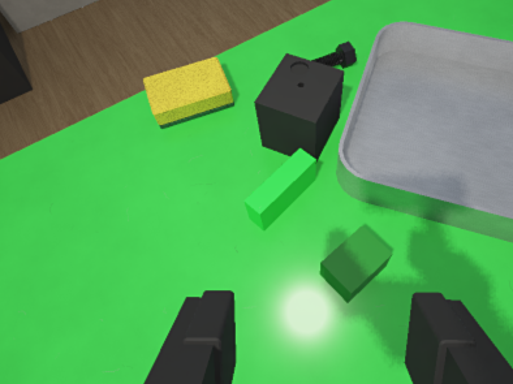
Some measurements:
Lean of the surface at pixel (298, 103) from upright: 90 deg
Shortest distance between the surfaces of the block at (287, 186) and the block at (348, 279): 7cm
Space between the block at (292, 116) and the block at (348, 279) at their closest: 9cm
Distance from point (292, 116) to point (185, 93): 14cm
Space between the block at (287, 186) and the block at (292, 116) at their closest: 1cm
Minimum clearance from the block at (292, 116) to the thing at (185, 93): 5cm
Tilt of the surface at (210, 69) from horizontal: 0 deg
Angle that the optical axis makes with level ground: 60 deg
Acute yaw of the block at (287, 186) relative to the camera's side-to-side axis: 45 deg
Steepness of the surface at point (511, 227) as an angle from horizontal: 90 deg
